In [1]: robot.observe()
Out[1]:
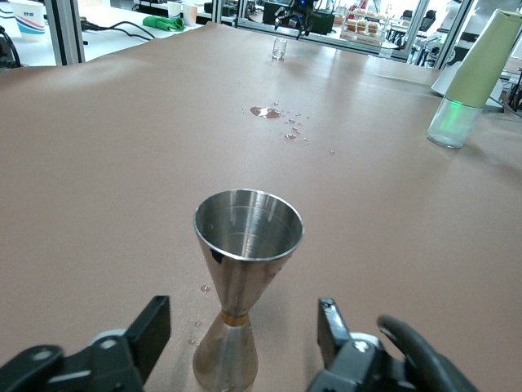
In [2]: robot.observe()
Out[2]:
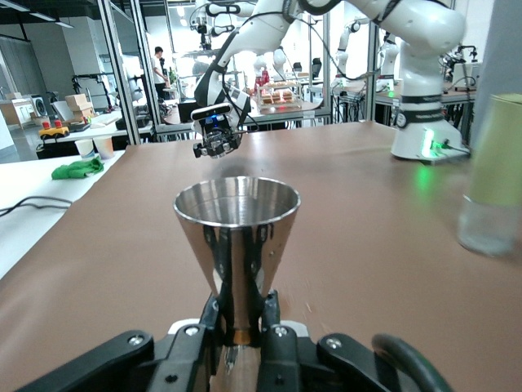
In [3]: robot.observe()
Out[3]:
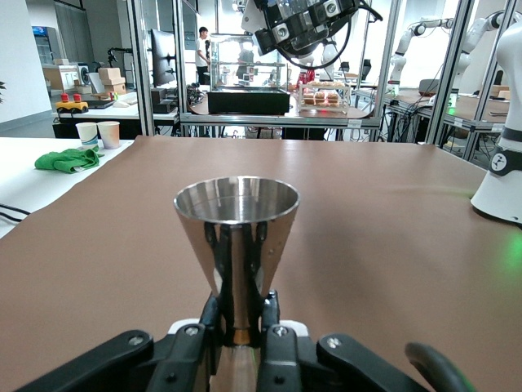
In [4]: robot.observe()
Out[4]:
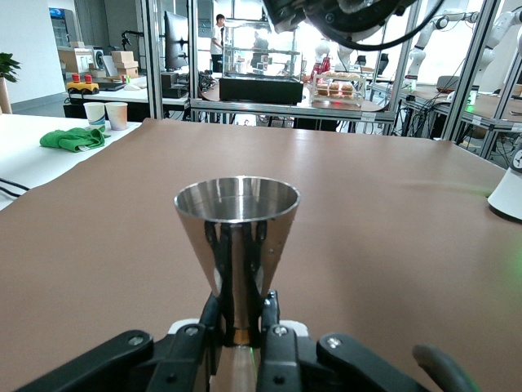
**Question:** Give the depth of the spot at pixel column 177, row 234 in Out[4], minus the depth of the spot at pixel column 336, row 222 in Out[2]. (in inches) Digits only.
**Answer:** -4.7

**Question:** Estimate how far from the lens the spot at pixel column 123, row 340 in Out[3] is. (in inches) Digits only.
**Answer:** 4.4

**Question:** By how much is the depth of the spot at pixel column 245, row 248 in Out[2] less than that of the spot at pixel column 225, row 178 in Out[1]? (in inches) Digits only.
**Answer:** 10.9

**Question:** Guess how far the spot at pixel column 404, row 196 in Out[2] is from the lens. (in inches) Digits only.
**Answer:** 28.3

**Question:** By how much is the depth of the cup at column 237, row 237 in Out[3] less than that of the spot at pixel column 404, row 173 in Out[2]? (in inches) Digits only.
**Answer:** 29.8

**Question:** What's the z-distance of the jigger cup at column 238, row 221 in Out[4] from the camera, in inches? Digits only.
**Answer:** 4.1

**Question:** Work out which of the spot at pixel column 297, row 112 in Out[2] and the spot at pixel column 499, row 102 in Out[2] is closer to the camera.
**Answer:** spot at pixel column 499, row 102 in Out[2]

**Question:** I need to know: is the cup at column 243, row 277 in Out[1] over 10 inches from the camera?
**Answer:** no

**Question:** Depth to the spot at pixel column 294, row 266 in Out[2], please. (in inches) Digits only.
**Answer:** 19.9

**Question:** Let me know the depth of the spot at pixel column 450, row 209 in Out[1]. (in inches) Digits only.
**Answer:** 16.3

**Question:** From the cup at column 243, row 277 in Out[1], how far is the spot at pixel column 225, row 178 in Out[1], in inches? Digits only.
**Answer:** 10.7

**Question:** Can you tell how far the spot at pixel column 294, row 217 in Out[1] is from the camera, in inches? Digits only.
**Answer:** 5.6

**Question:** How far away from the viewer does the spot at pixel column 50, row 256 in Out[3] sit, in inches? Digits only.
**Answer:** 19.8

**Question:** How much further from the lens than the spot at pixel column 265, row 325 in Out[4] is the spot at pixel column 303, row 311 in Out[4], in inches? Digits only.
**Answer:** 9.7

